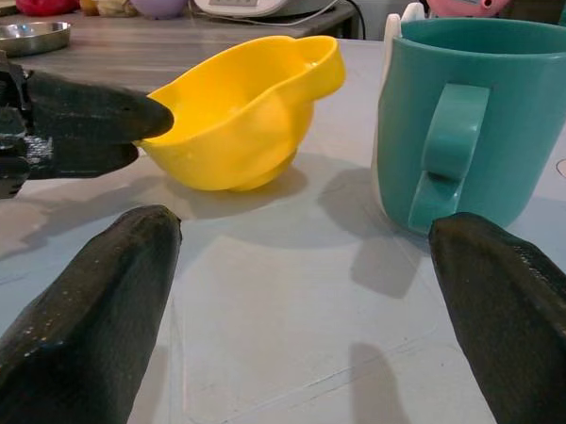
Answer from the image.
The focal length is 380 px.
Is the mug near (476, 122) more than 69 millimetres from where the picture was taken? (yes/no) yes
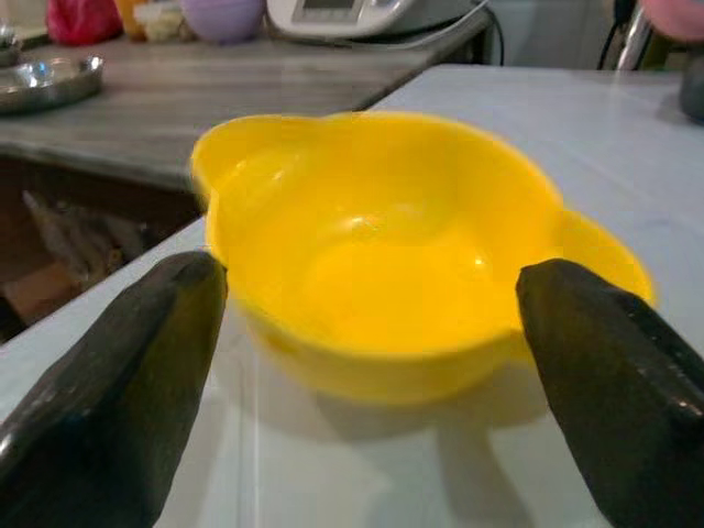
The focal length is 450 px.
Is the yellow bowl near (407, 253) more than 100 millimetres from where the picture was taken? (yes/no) yes
